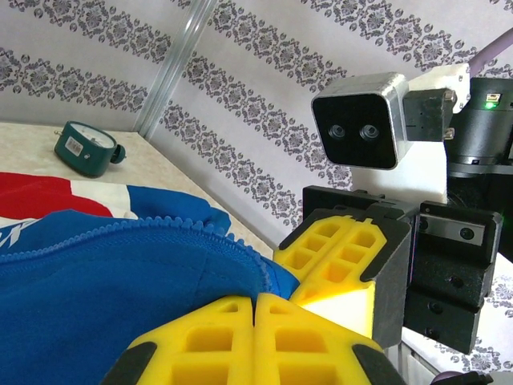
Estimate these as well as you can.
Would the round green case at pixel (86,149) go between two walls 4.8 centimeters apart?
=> No
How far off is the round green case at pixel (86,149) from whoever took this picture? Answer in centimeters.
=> 49.2
